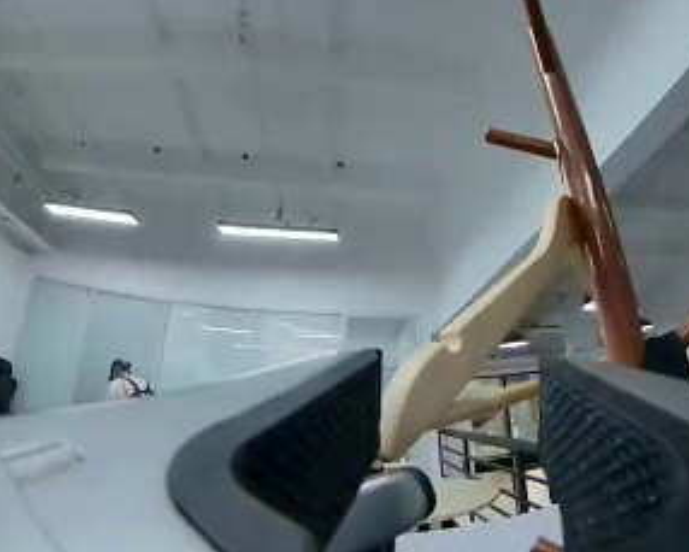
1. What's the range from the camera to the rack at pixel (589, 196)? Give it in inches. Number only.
10.0
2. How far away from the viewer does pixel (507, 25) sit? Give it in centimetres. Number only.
191.4
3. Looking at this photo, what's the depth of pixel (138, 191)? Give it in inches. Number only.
196.2
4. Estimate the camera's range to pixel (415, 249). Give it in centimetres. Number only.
484.4
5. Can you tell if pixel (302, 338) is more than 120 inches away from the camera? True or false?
true
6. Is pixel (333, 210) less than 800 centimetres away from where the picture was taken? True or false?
true
